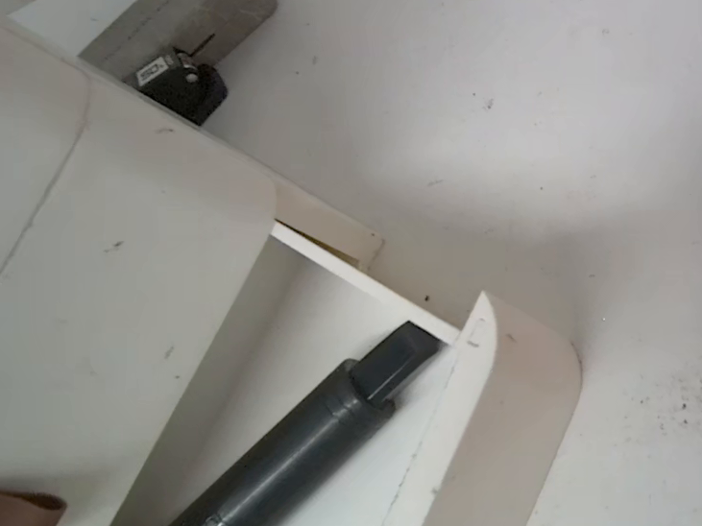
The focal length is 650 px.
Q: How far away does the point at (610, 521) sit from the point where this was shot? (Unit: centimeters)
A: roughly 23.8 cm
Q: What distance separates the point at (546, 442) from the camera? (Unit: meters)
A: roughly 0.251 m
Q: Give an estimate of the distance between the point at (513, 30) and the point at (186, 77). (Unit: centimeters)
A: roughly 23.0 cm
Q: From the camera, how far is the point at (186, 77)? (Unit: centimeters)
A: roughly 48.2 cm
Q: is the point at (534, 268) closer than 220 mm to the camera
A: no
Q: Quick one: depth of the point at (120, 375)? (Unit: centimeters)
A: roughly 27.7 cm
